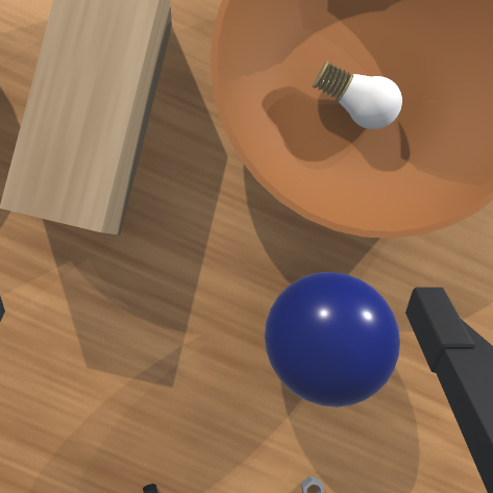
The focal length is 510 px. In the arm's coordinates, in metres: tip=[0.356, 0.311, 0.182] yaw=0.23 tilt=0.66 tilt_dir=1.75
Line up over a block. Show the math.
Block: pixel (92, 91)
Going straight down, the gripper lands at: (196, 271)
Gap right in the picture ≈ -0.041 m
Gap up in the picture ≈ 0.071 m
Picture right, in the arm's axes = (cos(yaw), sin(yaw)) = (cos(0.23), sin(0.23)) = (0.974, 0.228)
Picture up, in the arm's axes = (-sin(yaw), cos(yaw)) = (-0.228, 0.974)
Move = gap right * picture right + gap up * picture up = -0.041 * (0.974, 0.228) + 0.071 * (-0.228, 0.974) = (-0.056, 0.060) m
New position = tip + move = (0.356, 0.311) + (-0.056, 0.060) = (0.300, 0.371) m
Length of the move = sqrt((-0.056)^2 + 0.060^2) = 0.082 m
Lined up before the move (within 0.02 m)? 0.082 >= 0.02, so no
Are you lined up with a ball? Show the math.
Ball: pixel (331, 339)
Going straight down, the gripper lands at: (196, 271)
Gap right in the picture ≈ 0.050 m
Gap up in the picture ≈ -0.023 m
Picture right, in the arm's axes = (cos(yaw), sin(yaw)) = (cos(0.23), sin(0.23)) = (0.974, 0.228)
Picture up, in the arm's axes = (-sin(yaw), cos(yaw)) = (-0.228, 0.974)
Move = gap right * picture right + gap up * picture up = 0.050 * (0.974, 0.228) + (-0.023) * (-0.228, 0.974) = (0.054, -0.011) m
New position = tip + move = (0.356, 0.311) + (0.054, -0.011) = (0.410, 0.300) m
Length of the move = sqrt(0.054^2 + (-0.011)^2) = 0.055 m
Lined up (within 0.02 m)? 0.055 >= 0.02, so no
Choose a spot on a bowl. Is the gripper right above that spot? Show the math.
Bowl: pixel (405, 33)
Going straight down, the gripper lands at: (196, 271)
Gap right in the picture ≈ 0.104 m
Gap up in the picture ≈ 0.117 m
Picture right, in the arm's axes = (cos(yaw), sin(yaw)) = (cos(0.23), sin(0.23)) = (0.974, 0.228)
Picture up, in the arm's axes = (-sin(yaw), cos(yaw)) = (-0.228, 0.974)
Move = gap right * picture right + gap up * picture up = 0.104 * (0.974, 0.228) + 0.117 * (-0.228, 0.974) = (0.075, 0.138) m
New position = tip + move = (0.356, 0.311) + (0.075, 0.138) = (0.431, 0.449) m
Length of the move = sqrt(0.075^2 + 0.138^2) = 0.157 m
Lined up (within 0.02 m)? 0.157 >= 0.02, so no
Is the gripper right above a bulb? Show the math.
Bulb: pixel (362, 95)
Going straight down, the gripper lands at: (196, 271)
Gap right in the picture ≈ 0.073 m
Gap up in the picture ≈ 0.080 m
Picture right, in the arm's axes = (cos(yaw), sin(yaw)) = (cos(0.23), sin(0.23)) = (0.974, 0.228)
Picture up, in the arm's axes = (-sin(yaw), cos(yaw)) = (-0.228, 0.974)
Move = gap right * picture right + gap up * picture up = 0.073 * (0.974, 0.228) + 0.080 * (-0.228, 0.974) = (0.053, 0.095) m
New position = tip + move = (0.356, 0.311) + (0.053, 0.095) = (0.409, 0.406) m
Length of the move = sqrt(0.053^2 + 0.095^2) = 0.109 m
Lined up (within 0.02 m)? 0.109 >= 0.02, so no
